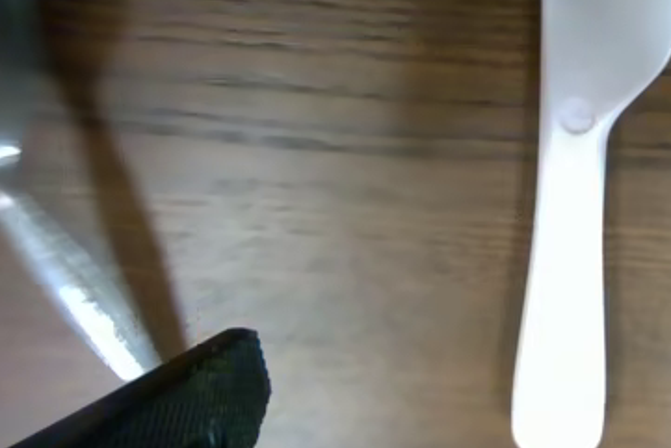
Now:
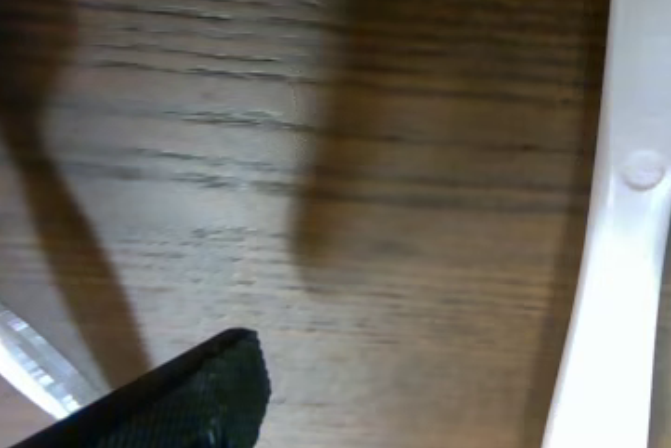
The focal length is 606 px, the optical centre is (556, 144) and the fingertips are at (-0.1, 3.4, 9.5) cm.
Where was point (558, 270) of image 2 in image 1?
[517, 213]
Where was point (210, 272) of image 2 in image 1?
[229, 218]
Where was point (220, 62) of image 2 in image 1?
[238, 34]
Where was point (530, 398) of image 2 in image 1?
[502, 335]
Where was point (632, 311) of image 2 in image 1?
[582, 251]
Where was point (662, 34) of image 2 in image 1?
[584, 5]
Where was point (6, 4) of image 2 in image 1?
out of view
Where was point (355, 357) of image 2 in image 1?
[350, 296]
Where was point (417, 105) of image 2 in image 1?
[395, 68]
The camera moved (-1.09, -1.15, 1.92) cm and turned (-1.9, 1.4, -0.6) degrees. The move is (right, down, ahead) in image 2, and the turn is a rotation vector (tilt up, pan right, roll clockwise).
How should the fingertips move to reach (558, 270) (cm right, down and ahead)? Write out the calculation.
Same point in image 1: (517, 213)
Lens distortion: small
With the camera's turn undone = (517, 213) rotated by (1.9, -1.4, 0.6) degrees = (502, 192)
Shift in y = 192 - 270 = -78 px
Pixels from centre = 192 - 144 = 48 px
Depth = (focal length * move down - pixels from centre * move ahead) / shift = (606 * (-1.15) - 48 * 1.92) / (-78) = (-696.9 - 92.16) / (-78) = -789.06 / (-78) = 10.1 cm
Right of the camera = (x - centre x) * depth / focal length = (558 - 556) * 10.1 / 606 = 0.0 cm
Down from the camera = (y - centre y) * depth / focal length = (270 - 144) * 10.1 / 606 = 2.1 cm
From the fingertips = (right, down, depth) - fingertips = (0.0, 2.1, 10.1) - (-0.1, 3.4, 9.5) = (0.1, -1.3, 0.6) cm
Is that point where the fingertips would close? maybe
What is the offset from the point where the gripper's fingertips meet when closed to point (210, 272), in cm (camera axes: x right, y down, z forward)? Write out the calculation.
Same point in image 1: (229, 218)
Lens distortion: small
With the camera's turn undone = (229, 218) rotated by (1.9, -1.4, 0.6) degrees = (210, 195)
Shift in y = 195 - 272 = -77 px
Pixels from centre = 195 - 144 = 51 px
Depth = (focal length * move down - pixels from centre * move ahead) / shift = (606 * (-1.15) - 51 * 1.92) / (-77) = (-696.9 - 97.92) / (-77) = -794.82 / (-77) = 10.3 cm
Right of the camera = (x - centre x) * depth / focal length = (210 - 556) * 10.3 / 606 = -5.9 cm
Down from the camera = (y - centre y) * depth / focal length = (272 - 144) * 10.3 / 606 = 2.2 cm
From the fingertips = (right, down, depth) - fingertips = (-5.9, 2.2, 10.3) - (-0.1, 3.4, 9.5) = (-5.8, -1.2, 0.8) cm
Is that point where the fingertips would close? no
